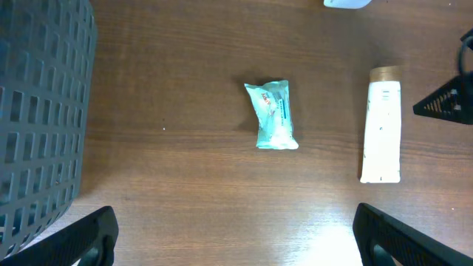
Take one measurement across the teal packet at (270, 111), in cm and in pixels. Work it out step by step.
Actual size ≈ 11.3 cm
Opposite edges: (266, 83), (276, 148)
Size in pixels = √((276 - 266)² + (148 - 83)²) = 66 px
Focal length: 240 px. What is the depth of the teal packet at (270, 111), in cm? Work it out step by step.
Depth = focal length · actual size / size in pixels = 240 · 11.3 / 66 = 41.1 cm
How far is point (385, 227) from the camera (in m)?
0.076
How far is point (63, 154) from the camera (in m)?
0.318
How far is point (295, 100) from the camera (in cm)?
44.9
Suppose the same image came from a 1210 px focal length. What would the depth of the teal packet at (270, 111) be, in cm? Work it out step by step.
Depth = focal length · actual size / size in pixels = 1210 · 11.3 / 66 = 207.2 cm
